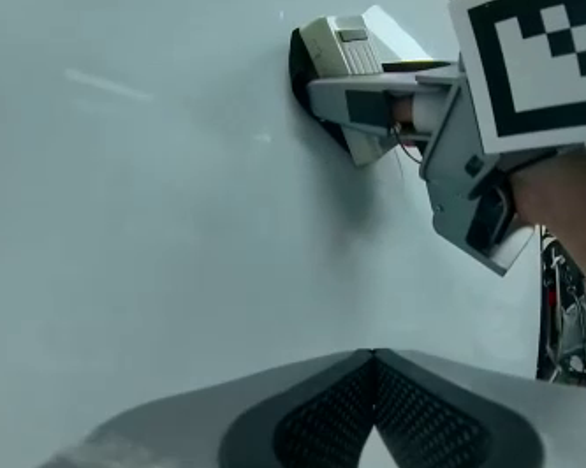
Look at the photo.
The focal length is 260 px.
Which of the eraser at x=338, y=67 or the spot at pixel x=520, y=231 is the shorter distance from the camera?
spot at pixel x=520, y=231
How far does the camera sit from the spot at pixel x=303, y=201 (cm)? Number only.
19.0
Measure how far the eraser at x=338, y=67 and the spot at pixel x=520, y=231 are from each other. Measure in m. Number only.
0.163
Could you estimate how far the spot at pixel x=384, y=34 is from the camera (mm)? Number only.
242
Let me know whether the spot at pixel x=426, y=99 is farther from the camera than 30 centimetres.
no
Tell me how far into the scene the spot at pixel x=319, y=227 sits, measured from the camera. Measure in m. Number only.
0.194
